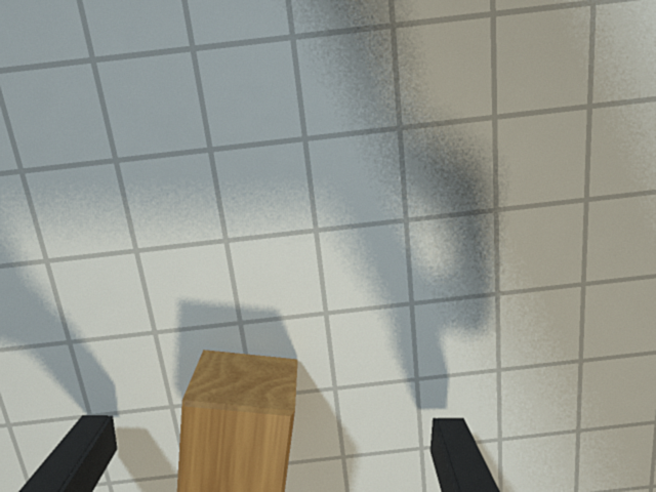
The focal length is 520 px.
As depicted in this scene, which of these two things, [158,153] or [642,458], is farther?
[642,458]

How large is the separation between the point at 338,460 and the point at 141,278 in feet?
0.235

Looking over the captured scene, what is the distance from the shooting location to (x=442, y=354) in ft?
0.435

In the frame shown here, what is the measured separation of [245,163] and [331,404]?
6.6cm

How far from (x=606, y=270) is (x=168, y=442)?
0.396ft

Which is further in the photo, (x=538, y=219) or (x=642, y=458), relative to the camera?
(x=642, y=458)

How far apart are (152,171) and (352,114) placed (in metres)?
0.047

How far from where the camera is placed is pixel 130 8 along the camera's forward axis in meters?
0.107

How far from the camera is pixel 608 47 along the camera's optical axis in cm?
11.2

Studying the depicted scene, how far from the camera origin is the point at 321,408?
13.6cm

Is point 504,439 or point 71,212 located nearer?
point 71,212

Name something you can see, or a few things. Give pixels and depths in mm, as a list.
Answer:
- cube (237,423): 109 mm

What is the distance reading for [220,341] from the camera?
0.130 meters

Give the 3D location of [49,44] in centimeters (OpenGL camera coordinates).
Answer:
(-5.9, 4.2, -10.9)

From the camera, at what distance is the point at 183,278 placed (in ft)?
0.409

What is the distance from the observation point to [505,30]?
0.111 metres

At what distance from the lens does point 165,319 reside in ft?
0.419

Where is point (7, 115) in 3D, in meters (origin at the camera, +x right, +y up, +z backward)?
(-0.070, 0.029, -0.113)
